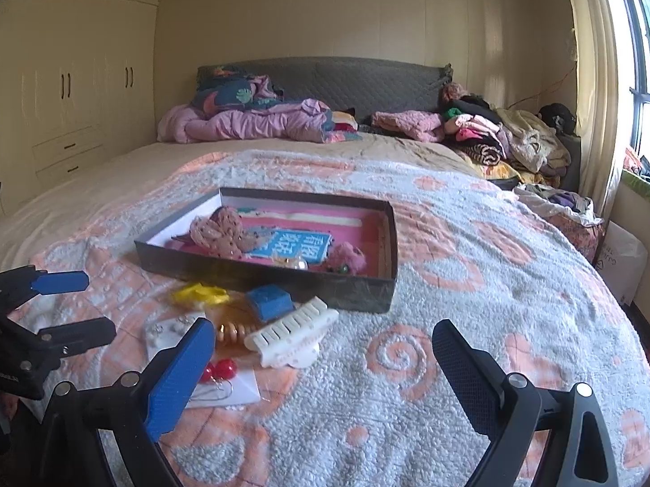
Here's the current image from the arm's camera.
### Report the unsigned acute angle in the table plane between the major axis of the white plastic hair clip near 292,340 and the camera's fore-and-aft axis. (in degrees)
51°

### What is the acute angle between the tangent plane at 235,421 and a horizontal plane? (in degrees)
0°

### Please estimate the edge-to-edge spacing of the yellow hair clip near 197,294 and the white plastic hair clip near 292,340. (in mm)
52 millimetres

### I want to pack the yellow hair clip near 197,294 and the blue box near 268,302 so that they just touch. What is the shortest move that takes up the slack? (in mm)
19 millimetres

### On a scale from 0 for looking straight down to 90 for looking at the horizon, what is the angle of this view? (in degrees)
60°

